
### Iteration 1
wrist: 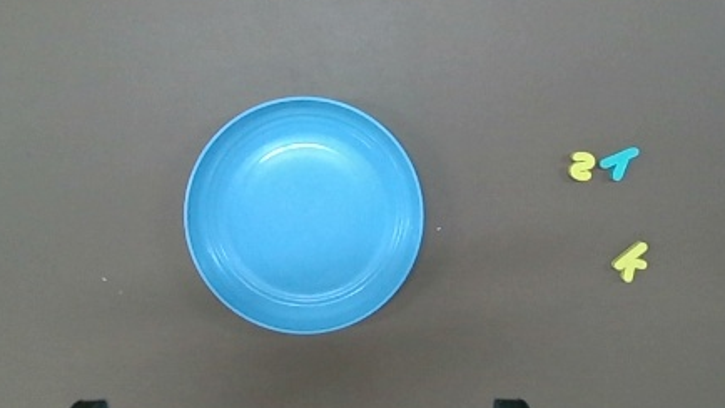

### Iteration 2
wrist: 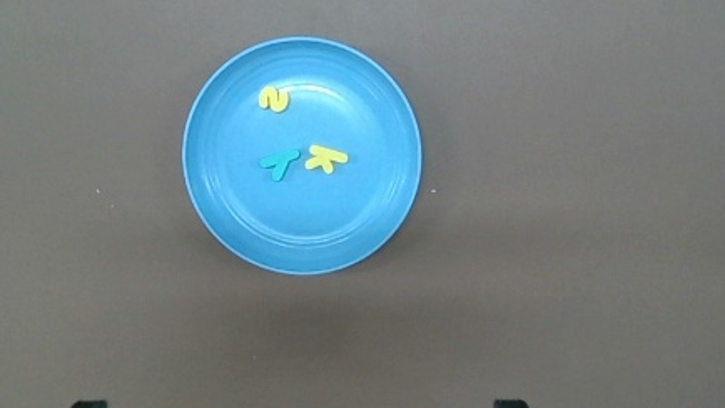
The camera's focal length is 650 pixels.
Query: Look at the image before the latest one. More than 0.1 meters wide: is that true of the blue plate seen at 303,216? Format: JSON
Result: {"estimate": true}
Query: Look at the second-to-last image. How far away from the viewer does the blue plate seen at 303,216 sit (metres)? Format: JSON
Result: {"estimate_m": 0.552}
